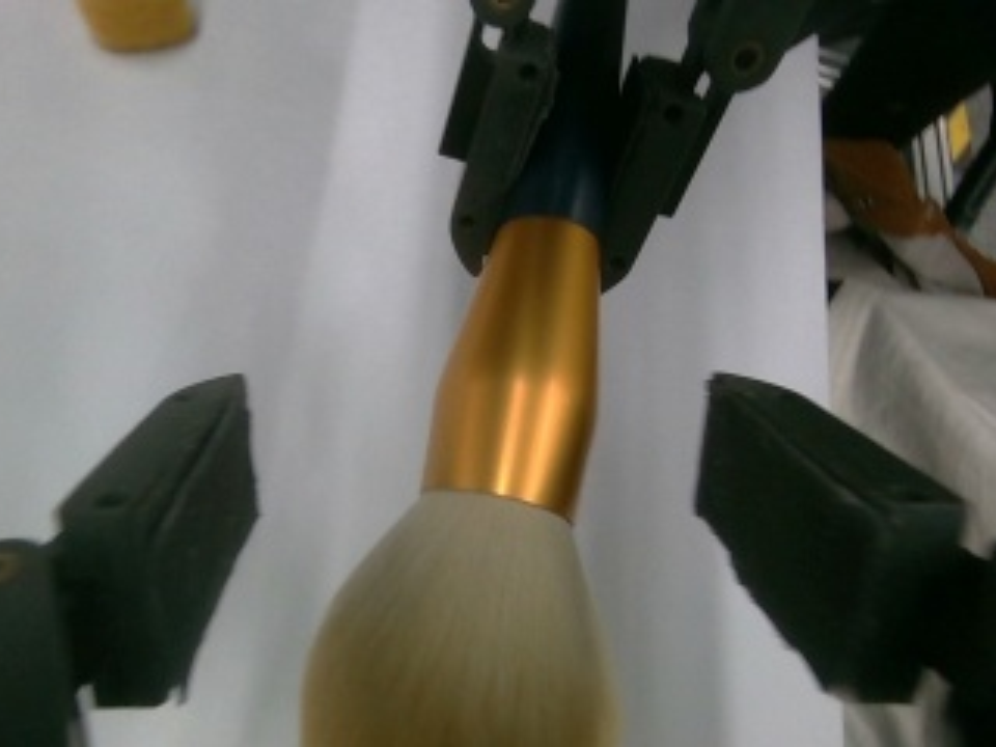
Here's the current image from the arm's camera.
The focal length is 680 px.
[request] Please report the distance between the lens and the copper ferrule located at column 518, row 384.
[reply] 95 millimetres
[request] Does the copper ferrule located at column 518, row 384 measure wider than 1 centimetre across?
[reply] yes
